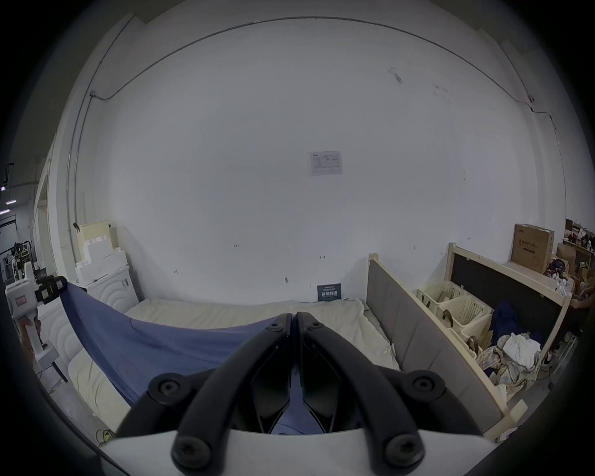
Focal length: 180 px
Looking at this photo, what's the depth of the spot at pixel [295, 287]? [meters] 1.27
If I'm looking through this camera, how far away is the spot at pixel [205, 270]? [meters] 1.27
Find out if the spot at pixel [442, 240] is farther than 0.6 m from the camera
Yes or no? Yes
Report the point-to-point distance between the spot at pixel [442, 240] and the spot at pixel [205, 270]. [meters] 1.96
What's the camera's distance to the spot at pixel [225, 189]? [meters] 1.14
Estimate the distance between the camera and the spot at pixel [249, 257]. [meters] 1.23
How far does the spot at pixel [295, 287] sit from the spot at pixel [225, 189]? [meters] 0.86
